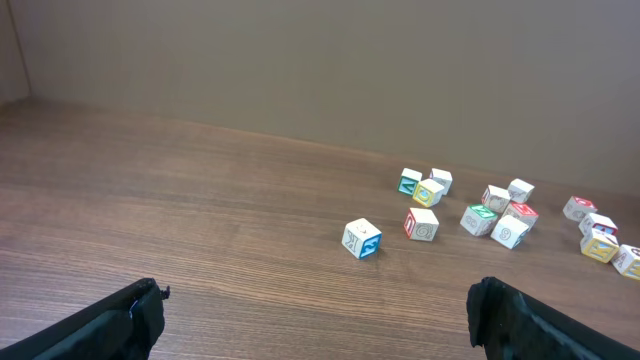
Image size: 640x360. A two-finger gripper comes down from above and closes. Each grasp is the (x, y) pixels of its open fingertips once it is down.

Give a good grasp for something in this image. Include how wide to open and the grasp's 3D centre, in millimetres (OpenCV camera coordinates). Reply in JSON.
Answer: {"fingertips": [[339, 224], [380, 265]], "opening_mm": 75, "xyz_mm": [44, 73, 378]}

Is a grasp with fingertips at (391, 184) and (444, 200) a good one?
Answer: Yes

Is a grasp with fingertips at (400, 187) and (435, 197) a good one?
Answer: No

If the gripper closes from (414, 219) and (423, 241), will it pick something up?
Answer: Yes

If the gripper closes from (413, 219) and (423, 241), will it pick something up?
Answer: Yes

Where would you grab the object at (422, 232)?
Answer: [[389, 226], [444, 231]]

